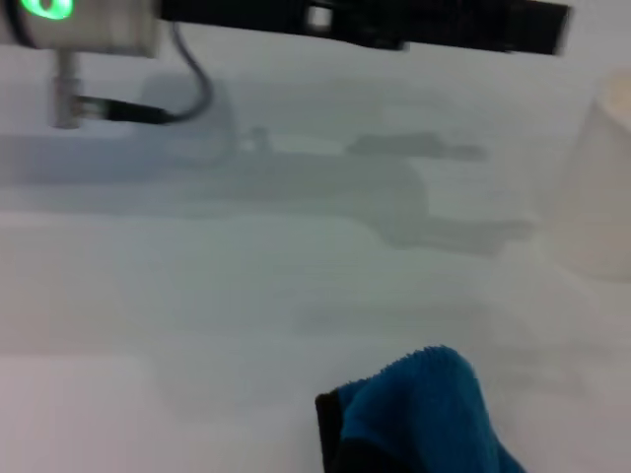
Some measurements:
Find a paper cup and give the pixel. Return JSON.
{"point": [602, 187]}

